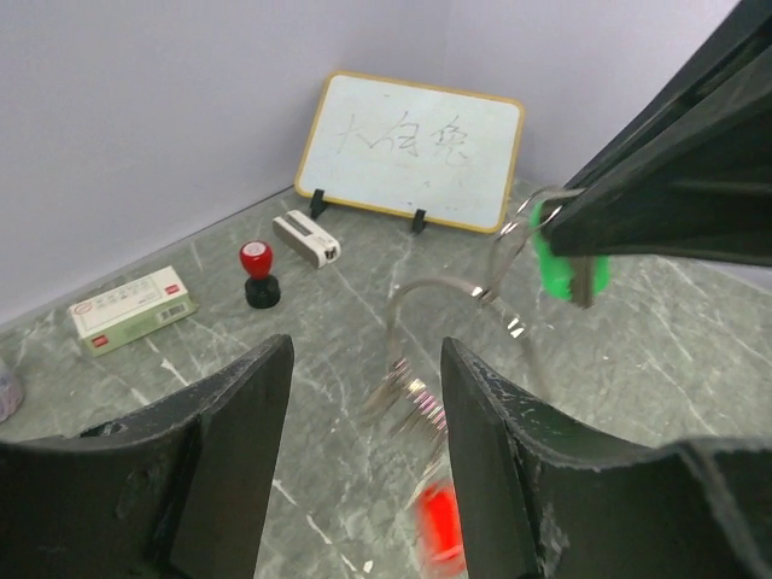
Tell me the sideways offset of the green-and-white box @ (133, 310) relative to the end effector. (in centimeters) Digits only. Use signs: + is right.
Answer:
-26.8
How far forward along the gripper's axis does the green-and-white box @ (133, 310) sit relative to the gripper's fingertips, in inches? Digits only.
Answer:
8.6
